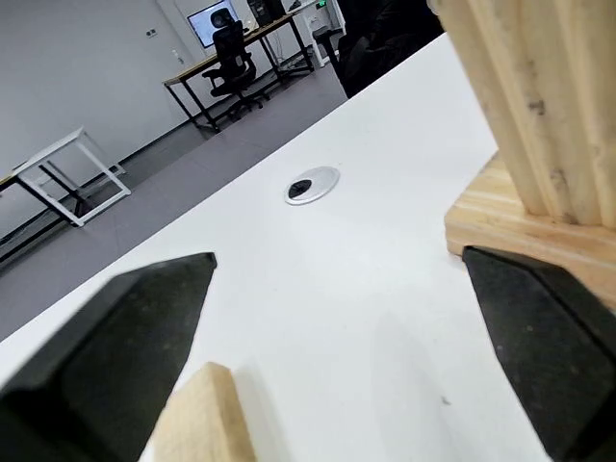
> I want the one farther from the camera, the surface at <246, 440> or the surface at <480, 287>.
The surface at <246, 440> is deeper.
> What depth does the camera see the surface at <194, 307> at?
Approximately 0.084 metres.
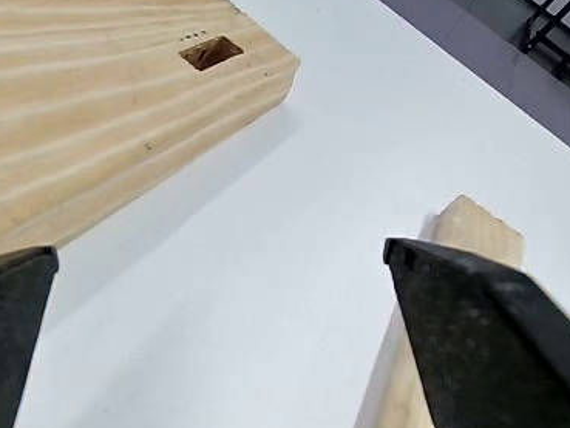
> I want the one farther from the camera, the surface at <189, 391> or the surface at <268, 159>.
The surface at <268, 159> is deeper.
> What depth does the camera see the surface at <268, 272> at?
Approximately 0.195 metres.
